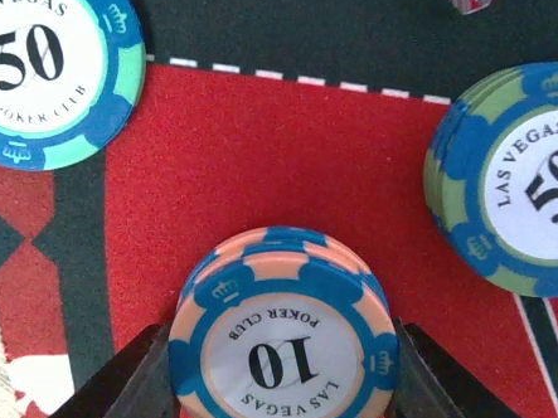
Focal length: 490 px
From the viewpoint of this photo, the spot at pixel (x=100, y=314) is 97 millimeters away.
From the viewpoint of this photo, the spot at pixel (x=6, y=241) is 93 millimeters away.
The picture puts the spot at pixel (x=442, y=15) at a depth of 84 millimeters.
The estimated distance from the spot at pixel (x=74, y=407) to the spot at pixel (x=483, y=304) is 74 millimeters.
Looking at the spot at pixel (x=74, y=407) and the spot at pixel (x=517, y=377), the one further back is the spot at pixel (x=517, y=377).
